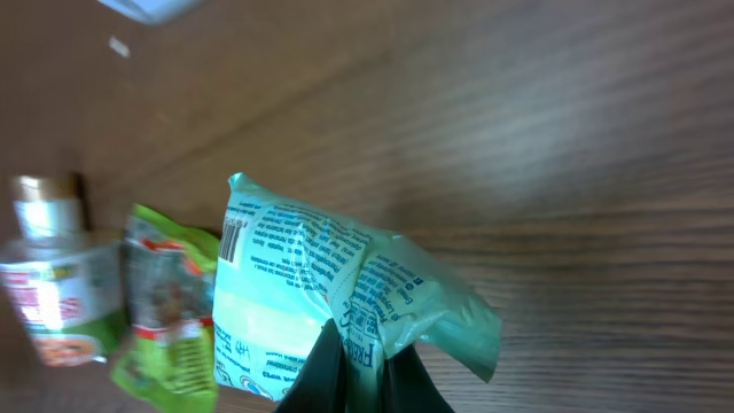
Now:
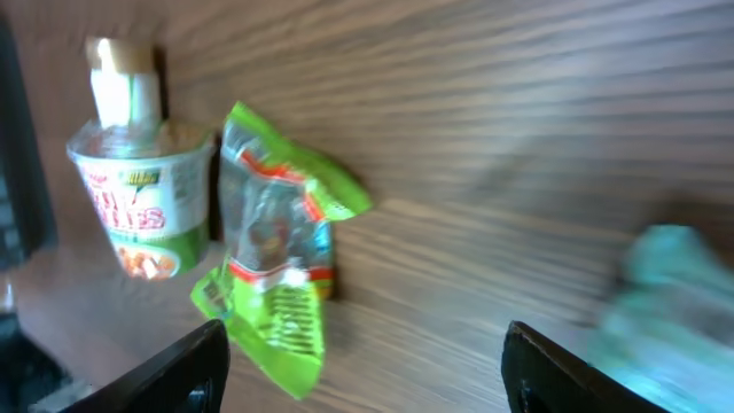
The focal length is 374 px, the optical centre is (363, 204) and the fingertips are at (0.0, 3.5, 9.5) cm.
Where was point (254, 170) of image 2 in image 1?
[149, 248]
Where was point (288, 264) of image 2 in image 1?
[183, 319]
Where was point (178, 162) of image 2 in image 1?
[91, 255]
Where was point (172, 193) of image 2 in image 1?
[88, 282]
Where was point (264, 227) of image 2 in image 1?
[161, 290]
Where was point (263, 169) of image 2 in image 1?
[155, 246]
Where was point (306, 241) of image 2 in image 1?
[197, 297]
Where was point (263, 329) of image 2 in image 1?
[169, 381]
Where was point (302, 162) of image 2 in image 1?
[184, 235]
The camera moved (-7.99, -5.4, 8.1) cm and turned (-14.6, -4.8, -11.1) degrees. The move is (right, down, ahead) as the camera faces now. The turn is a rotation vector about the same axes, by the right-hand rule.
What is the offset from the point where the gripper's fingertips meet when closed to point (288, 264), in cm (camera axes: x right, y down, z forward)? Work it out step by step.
Same point in image 1: (183, 319)
Lens distortion: small
With the camera's turn undone = (183, 319) rotated by (14.6, 4.8, 11.1) degrees = (217, 188)
Parallax in y = 188 - 264 = -76 px
Pixels from centre = 188 - 204 = -16 px
Depth = (focal length * move down - pixels from centre * move ahead) / parallax = (374 * (-5.4) - (-16) * 8.1) / (-76) = (-2019.6 - (-129.6)) / (-76) = -1890 / (-76) = 24.9 cm
Right of the camera = (x - centre x) * depth / focal length = (288 - 363) * 24.9 / 374 = -5.0 cm
Down from the camera = (y - centre y) * depth / focal length = (264 - 204) * 24.9 / 374 = 4.0 cm
From the fingertips = (right, down, depth) - fingertips = (-5.0, 4.0, 24.9) - (0.0, 3.5, 9.5) = (-5.0, 0.5, 15.4) cm
Would the fingertips close on that exact spot? no
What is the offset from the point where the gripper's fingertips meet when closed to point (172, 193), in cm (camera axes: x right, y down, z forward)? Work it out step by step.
Same point in image 1: (88, 282)
Lens distortion: small
With the camera's turn undone = (88, 282) rotated by (14.6, 4.8, 11.1) degrees = (134, 136)
Parallax in y = 136 - 193 = -57 px
Pixels from centre = 136 - 204 = -68 px
Depth = (focal length * move down - pixels from centre * move ahead) / parallax = (374 * (-5.4) - (-68) * 8.1) / (-57) = (-2019.6 - (-550.8)) / (-57) = -1468.8 / (-57) = 25.8 cm
Right of the camera = (x - centre x) * depth / focal length = (172 - 363) * 25.8 / 374 = -13.2 cm
Down from the camera = (y - centre y) * depth / focal length = (193 - 204) * 25.8 / 374 = -0.8 cm
From the fingertips = (right, down, depth) - fingertips = (-13.2, -0.8, 25.8) - (0.0, 3.5, 9.5) = (-13.2, -4.3, 16.3) cm
Would the fingertips close on that exact spot? no
